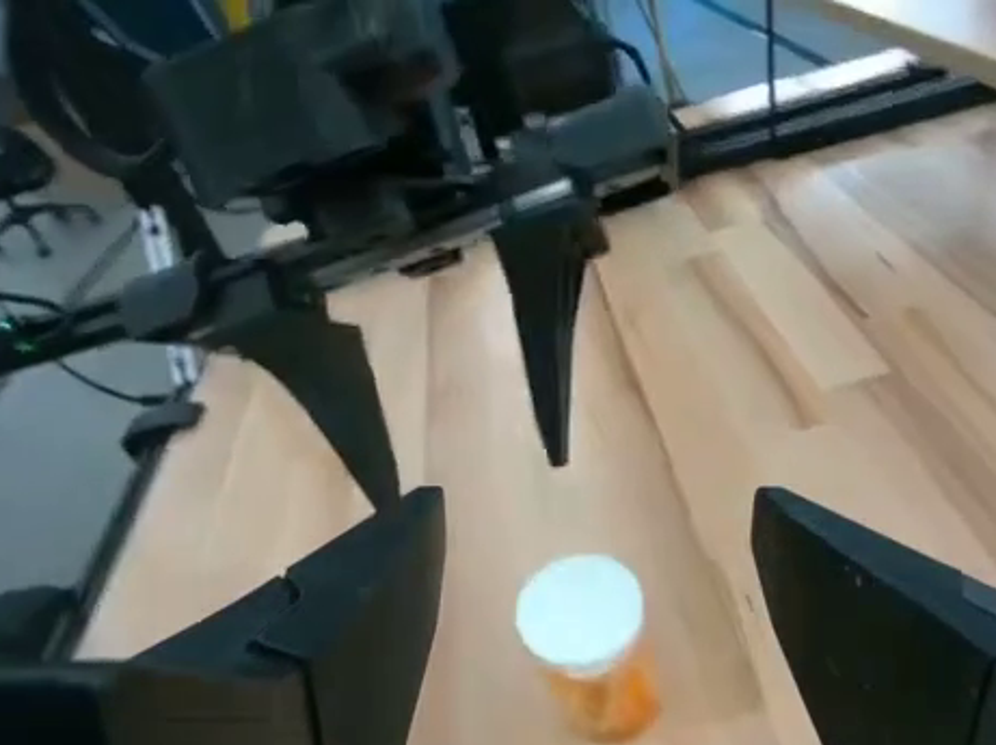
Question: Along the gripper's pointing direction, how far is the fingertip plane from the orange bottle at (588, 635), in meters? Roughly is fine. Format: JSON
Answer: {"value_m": 0.09}

